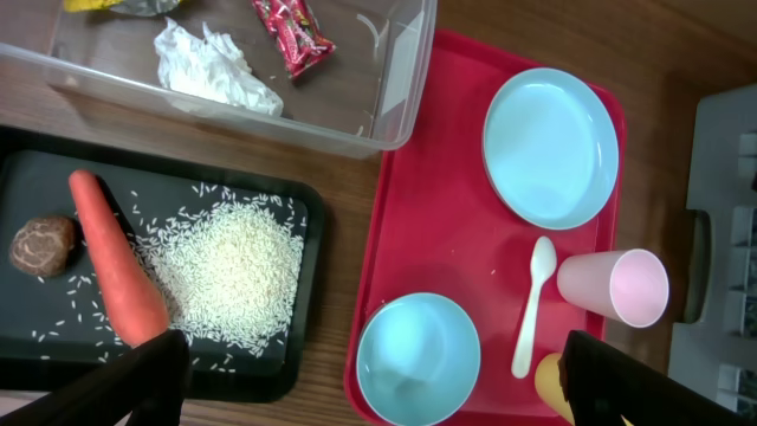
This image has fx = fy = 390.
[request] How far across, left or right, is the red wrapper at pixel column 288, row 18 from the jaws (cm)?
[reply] 8.4 cm to the left
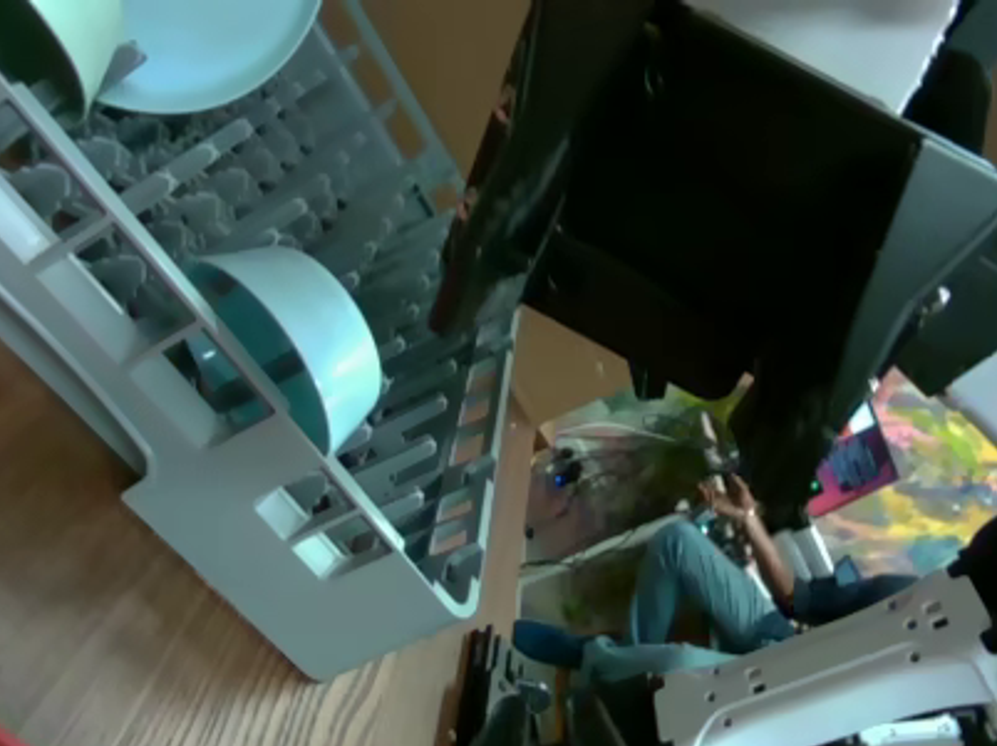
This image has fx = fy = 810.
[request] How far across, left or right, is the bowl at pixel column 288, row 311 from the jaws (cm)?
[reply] 11.9 cm to the left
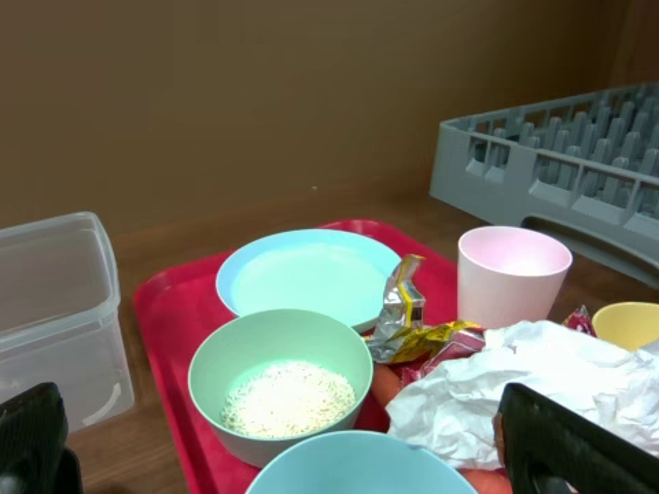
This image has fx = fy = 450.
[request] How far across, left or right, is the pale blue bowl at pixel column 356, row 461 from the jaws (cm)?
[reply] 3.9 cm to the right
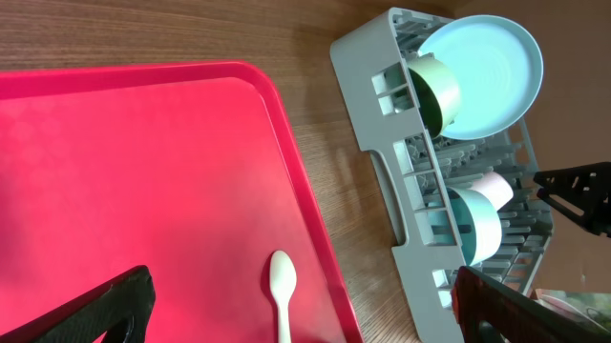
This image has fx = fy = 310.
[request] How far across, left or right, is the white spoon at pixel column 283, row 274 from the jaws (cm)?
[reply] 2.4 cm to the left
